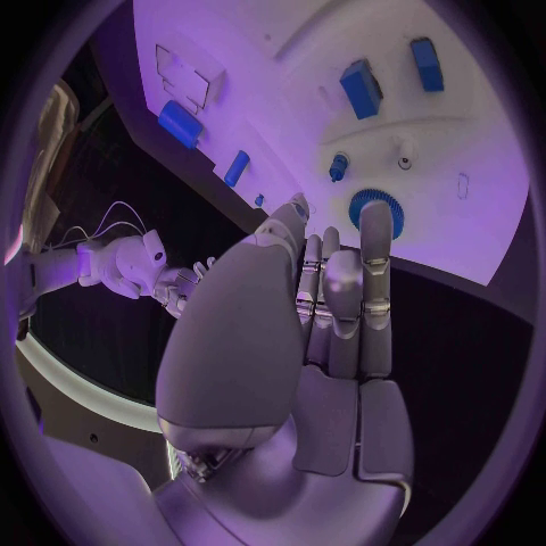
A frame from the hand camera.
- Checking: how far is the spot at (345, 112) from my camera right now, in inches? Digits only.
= 2.9
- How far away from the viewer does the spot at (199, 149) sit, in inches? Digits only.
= 8.9
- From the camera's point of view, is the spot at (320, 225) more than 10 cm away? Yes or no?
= yes
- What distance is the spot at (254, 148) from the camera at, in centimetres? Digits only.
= 15.9
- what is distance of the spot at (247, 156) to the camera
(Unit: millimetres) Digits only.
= 169
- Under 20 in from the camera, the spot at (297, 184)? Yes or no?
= yes
